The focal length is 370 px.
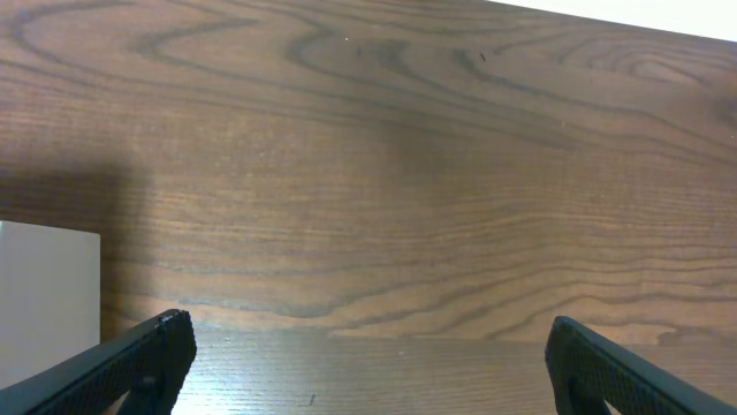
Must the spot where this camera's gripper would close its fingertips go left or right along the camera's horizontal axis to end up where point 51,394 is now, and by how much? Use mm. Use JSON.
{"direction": "left", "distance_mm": 47}

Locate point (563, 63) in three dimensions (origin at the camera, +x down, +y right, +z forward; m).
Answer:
(-0.155, 0.217, 0.404)

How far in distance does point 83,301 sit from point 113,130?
0.476 ft

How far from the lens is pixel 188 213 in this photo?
32.2 centimetres

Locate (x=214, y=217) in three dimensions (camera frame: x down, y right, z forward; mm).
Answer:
(10, -131, 325)

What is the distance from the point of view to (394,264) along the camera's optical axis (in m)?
0.340

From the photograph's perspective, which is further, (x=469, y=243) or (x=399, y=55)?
(x=399, y=55)

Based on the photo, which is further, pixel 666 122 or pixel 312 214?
pixel 666 122

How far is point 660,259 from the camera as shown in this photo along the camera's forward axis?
38.2cm

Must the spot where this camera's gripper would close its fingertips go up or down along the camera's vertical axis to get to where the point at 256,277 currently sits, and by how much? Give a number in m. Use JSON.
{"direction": "down", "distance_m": 0.027}

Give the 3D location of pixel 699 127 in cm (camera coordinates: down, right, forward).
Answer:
(-8.8, 37.7, 41.7)

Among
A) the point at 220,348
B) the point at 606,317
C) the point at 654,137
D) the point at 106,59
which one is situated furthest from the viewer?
the point at 654,137

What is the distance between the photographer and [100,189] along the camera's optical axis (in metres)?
0.315

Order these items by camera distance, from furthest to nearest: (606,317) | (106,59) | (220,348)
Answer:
(606,317), (106,59), (220,348)

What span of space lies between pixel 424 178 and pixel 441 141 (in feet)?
0.139

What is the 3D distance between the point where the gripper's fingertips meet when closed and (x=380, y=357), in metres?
0.250

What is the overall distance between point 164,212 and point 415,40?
0.955ft

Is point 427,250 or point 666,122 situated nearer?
point 427,250

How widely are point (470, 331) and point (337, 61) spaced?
11.21 inches

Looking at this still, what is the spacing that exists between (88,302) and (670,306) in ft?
1.739

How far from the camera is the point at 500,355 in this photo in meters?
0.340

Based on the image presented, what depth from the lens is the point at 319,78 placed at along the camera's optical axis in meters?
0.360

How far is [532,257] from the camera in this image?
0.361m

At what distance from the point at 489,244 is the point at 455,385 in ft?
0.430

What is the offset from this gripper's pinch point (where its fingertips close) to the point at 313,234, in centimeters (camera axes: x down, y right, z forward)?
(-0.9, -4.6, 24.0)

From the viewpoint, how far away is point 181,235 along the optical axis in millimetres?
318

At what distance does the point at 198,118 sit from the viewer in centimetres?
33.7
